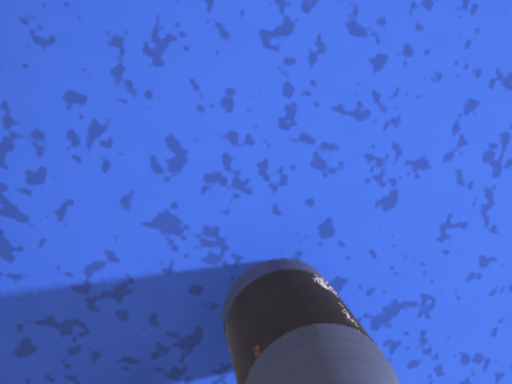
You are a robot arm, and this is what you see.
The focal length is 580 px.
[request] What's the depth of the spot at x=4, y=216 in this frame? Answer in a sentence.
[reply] The camera sees the spot at x=4, y=216 at a depth of 24.1 cm.
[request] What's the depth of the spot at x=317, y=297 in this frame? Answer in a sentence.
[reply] The camera sees the spot at x=317, y=297 at a depth of 21.7 cm.
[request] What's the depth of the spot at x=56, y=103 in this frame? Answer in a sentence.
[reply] The camera sees the spot at x=56, y=103 at a depth of 23.6 cm.
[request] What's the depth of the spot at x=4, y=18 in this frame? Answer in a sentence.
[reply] The camera sees the spot at x=4, y=18 at a depth of 22.7 cm.
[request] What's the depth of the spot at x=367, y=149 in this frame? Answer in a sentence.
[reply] The camera sees the spot at x=367, y=149 at a depth of 25.8 cm.
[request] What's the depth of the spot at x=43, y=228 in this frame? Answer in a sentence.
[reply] The camera sees the spot at x=43, y=228 at a depth of 24.4 cm.
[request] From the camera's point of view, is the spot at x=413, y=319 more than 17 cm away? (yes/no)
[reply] Yes
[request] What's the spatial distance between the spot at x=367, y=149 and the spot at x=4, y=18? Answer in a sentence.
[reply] The actual distance between the spot at x=367, y=149 and the spot at x=4, y=18 is close to 15.2 cm.
